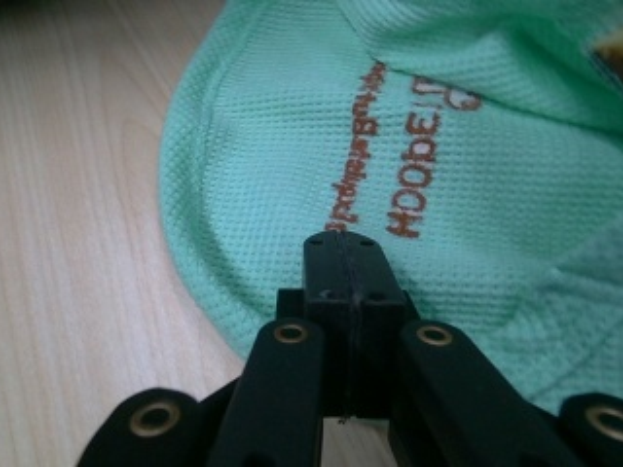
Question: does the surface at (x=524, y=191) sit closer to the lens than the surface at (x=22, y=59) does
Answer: Yes

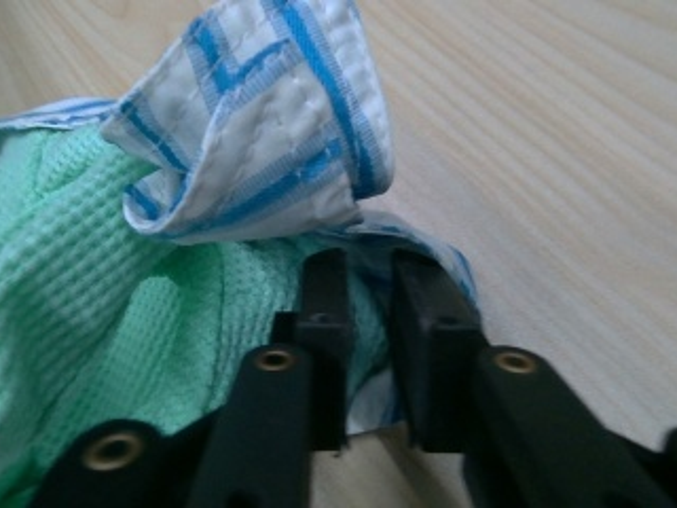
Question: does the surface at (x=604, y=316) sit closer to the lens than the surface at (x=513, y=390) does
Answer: No

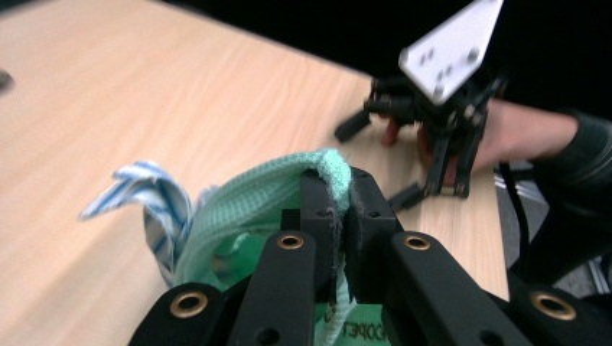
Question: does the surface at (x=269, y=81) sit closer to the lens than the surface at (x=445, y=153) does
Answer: No

